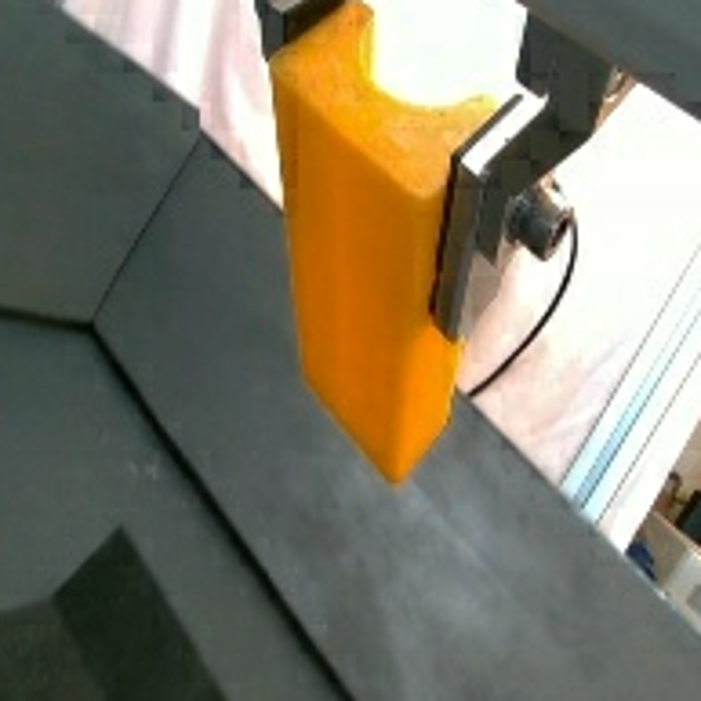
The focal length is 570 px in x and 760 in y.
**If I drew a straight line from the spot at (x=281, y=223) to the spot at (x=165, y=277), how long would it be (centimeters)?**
approx. 11.9 cm

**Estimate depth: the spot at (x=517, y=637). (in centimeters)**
approx. 38.8 cm

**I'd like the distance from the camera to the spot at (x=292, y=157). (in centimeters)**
approx. 13.7 cm

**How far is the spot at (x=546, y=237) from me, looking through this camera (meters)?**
approx. 0.105 m

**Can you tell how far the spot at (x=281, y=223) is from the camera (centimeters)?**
approx. 56.2 cm

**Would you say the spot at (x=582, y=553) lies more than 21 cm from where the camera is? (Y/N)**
Y

